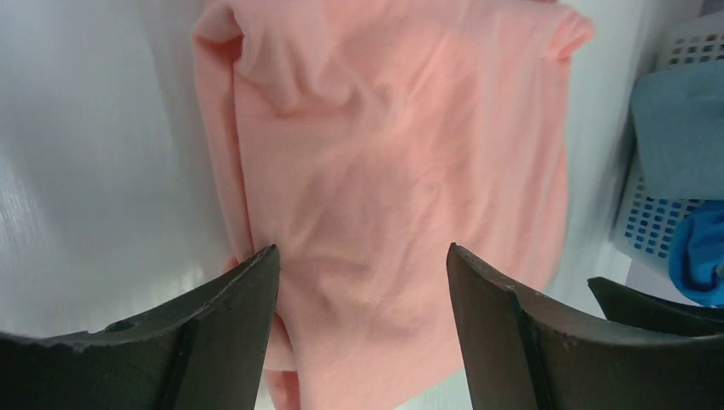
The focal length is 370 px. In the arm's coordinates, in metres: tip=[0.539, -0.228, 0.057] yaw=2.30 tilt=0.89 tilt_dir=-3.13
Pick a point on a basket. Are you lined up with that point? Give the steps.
Basket: at (650, 218)
Spot straight below the gripper: (340, 241)
Error right in the picture ~ 0.439 m
Error up in the picture ~ -0.067 m (as if seen from straight overhead; perspective puts the point's pixel above the landing spot)
Picture right, in the arm's axes = (cos(yaw), sin(yaw)) = (cos(2.30), sin(2.30)) = (-0.666, 0.746)
Picture up, in the arm's axes = (-sin(yaw), cos(yaw)) = (-0.746, -0.666)
Move = error right * picture right + error up * picture up = 0.439 * (-0.666, 0.746) + (-0.067) * (-0.746, -0.666) = (-0.242, 0.372) m
Goal = tip + move = (0.539, -0.228) + (-0.242, 0.372) = (0.297, 0.144) m
Distance to move = sqrt((-0.242)**2 + 0.372**2) = 0.444 m
Lined up (within 0.02 m)? 0.444 >= 0.02, so no
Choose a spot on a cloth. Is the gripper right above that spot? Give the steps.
Cloth: at (677, 96)
Spot straight below the gripper: (340, 241)
Error right in the picture ~ 0.396 m
Error up in the picture ~ 0.071 m
Picture right, in the arm's axes = (cos(yaw), sin(yaw)) = (cos(2.30), sin(2.30)) = (-0.666, 0.746)
Picture up, in the arm's axes = (-sin(yaw), cos(yaw)) = (-0.746, -0.666)
Move = error right * picture right + error up * picture up = 0.396 * (-0.666, 0.746) + 0.071 * (-0.746, -0.666) = (-0.317, 0.248) m
Goal = tip + move = (0.539, -0.228) + (-0.317, 0.248) = (0.222, 0.020) m
Distance to move = sqrt((-0.317)**2 + 0.248**2) = 0.402 m
Lined up (within 0.02 m)? 0.402 >= 0.02, so no
